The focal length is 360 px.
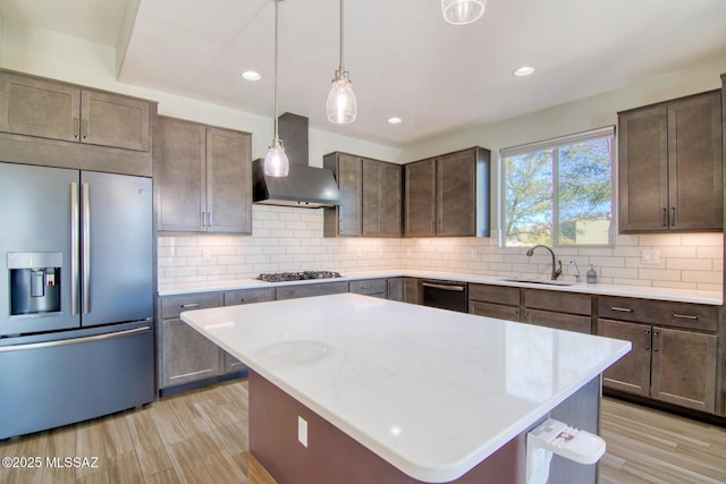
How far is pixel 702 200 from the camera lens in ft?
8.63

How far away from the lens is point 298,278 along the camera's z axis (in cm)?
379

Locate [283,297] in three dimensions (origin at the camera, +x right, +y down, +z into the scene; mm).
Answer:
(-782, 544, 3510)

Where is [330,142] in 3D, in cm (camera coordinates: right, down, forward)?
(-41, -127, 458)

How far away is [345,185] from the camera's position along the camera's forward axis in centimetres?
438

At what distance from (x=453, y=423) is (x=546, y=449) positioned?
1.29 feet

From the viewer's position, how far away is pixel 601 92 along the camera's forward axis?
131 inches

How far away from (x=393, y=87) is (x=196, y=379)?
305cm

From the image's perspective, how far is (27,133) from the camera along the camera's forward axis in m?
2.36

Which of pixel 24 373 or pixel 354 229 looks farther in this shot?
pixel 354 229

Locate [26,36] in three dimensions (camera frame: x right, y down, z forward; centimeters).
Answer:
(-250, -153, 267)

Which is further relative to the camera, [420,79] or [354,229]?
[354,229]

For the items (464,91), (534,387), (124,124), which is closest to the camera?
(534,387)

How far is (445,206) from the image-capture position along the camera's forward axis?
436cm

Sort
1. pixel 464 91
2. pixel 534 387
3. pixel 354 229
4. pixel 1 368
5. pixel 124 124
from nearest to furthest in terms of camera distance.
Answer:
pixel 534 387 → pixel 1 368 → pixel 124 124 → pixel 464 91 → pixel 354 229

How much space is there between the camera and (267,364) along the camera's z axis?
1.15 meters

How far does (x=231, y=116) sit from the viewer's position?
376 centimetres

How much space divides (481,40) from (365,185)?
93.9 inches

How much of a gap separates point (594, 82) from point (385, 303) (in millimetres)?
2706

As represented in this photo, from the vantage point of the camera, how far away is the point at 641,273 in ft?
10.4

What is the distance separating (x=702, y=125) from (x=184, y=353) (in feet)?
14.4

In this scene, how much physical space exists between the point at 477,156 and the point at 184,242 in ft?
10.6

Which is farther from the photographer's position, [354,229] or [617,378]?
[354,229]
